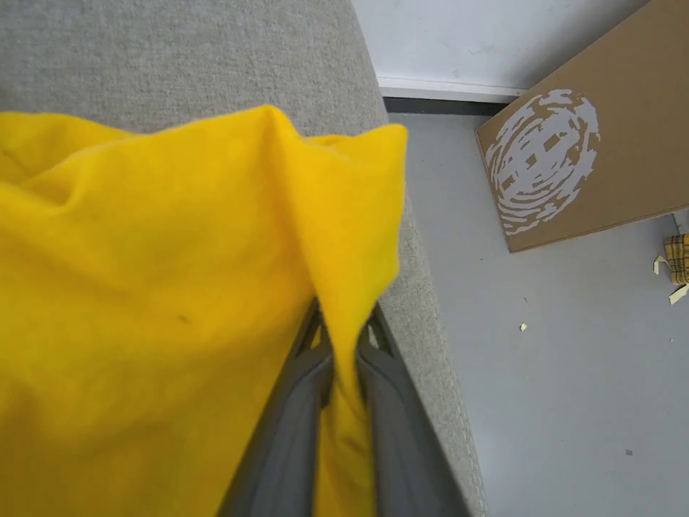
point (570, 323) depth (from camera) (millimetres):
612
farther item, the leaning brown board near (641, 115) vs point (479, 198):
point (479, 198)
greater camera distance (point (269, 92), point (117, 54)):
point (269, 92)
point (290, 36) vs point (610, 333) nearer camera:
point (290, 36)
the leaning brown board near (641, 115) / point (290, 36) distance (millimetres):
462
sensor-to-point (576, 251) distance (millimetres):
649
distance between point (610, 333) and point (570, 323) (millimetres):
102
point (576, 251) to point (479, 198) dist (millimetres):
227
